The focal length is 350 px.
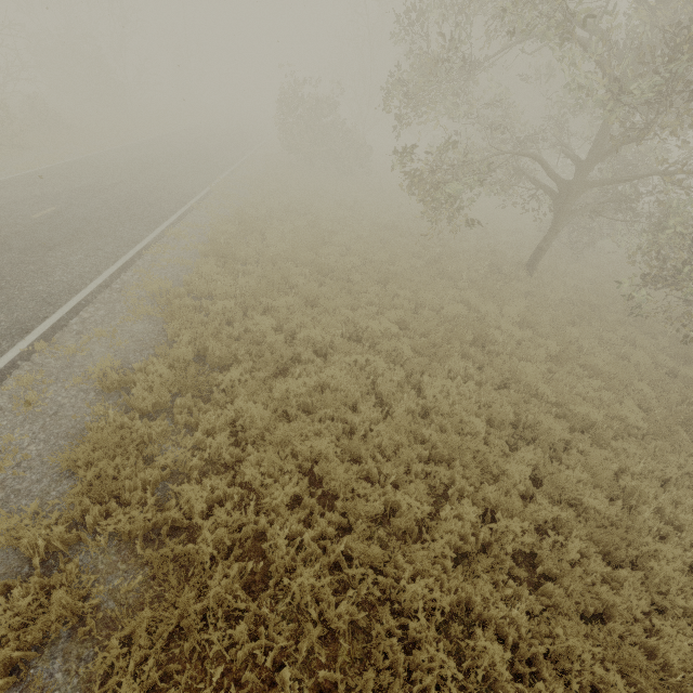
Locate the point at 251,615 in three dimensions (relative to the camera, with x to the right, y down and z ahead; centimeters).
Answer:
(-114, 324, 418)

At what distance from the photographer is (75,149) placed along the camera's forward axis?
20.2 meters

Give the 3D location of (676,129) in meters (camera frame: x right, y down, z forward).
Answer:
(7.35, -4.84, 7.73)

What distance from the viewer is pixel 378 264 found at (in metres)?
13.6

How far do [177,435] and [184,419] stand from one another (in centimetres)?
31

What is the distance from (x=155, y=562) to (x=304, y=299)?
7.19 metres

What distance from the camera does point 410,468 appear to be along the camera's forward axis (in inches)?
237

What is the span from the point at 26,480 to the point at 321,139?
2516cm

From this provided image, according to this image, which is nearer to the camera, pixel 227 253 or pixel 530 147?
pixel 227 253

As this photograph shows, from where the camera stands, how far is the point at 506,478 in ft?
20.1

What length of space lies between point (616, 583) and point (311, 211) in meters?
16.2

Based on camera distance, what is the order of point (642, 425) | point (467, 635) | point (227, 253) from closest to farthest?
point (467, 635) < point (642, 425) < point (227, 253)

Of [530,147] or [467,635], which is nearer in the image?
[467,635]

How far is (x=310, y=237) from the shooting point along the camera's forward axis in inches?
543

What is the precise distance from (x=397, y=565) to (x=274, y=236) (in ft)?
38.0

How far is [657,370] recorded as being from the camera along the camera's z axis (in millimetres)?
9773

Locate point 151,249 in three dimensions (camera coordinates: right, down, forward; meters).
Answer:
(-6.37, -3.16, 11.30)

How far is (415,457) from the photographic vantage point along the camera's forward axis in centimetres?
625

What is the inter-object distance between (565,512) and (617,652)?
1658 millimetres

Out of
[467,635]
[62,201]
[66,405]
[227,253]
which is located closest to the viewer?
[467,635]

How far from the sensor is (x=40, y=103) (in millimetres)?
20906

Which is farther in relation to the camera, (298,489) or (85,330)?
(85,330)

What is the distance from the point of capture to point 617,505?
6090mm
